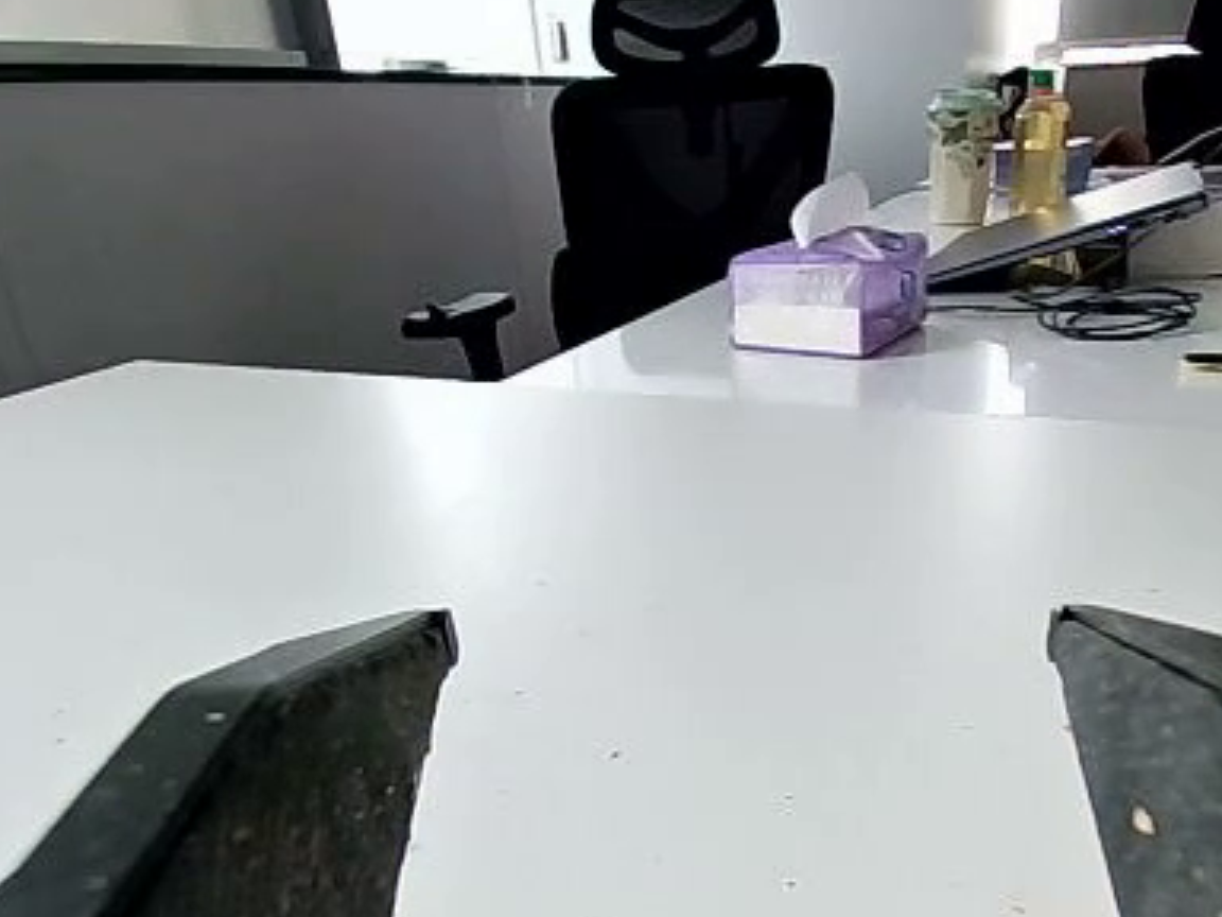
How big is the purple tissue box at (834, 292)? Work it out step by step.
Physical size: about 12.8 cm
Edge pixels: (733, 292), (924, 292)
Size in the image = 924 - 733 = 191 px
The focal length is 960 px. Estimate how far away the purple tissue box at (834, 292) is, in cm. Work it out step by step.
Distance = focal length * physical size / size in the image = 960 * 12.8 / 191 = 64.3 cm
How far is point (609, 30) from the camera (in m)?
1.54
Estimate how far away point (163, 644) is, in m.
0.30
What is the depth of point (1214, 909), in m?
0.07
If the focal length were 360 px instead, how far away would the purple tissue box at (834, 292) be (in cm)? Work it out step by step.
Distance = focal length * physical size / size in the image = 360 * 12.8 / 191 = 24.1 cm
